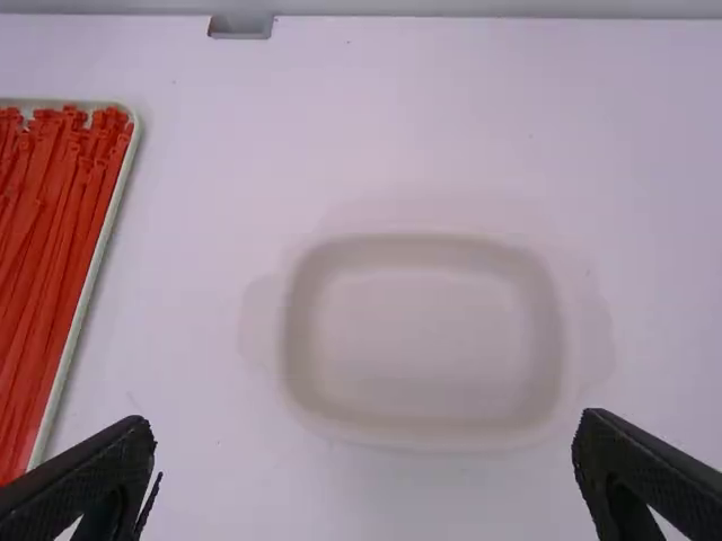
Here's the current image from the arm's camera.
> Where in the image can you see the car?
I can't tell, because I don't see any car.
> Tell me how far it is between the dish at <430, 339> and pixel <56, 141>.
A straight line from the dish at <430, 339> to pixel <56, 141> would be 37.0 centimeters long.
> Does this frame include the bracket?
yep
> Compare the depth of pixel <360, 459> and pixel <17, 202>. Which is farther?
Seen from the camera, of pixel <360, 459> and pixel <17, 202> the further one is pixel <17, 202>.
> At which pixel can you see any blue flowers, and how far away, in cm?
I can't find the blue flowers in this picture.
